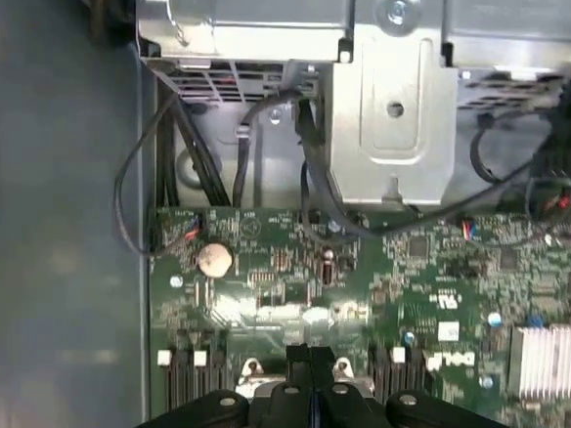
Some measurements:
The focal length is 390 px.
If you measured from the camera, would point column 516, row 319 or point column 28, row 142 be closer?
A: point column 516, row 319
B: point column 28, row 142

B: point column 28, row 142

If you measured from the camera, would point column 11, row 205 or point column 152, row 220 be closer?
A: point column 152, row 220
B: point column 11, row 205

B: point column 11, row 205

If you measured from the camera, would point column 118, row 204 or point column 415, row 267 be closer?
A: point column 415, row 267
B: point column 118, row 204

B: point column 118, row 204

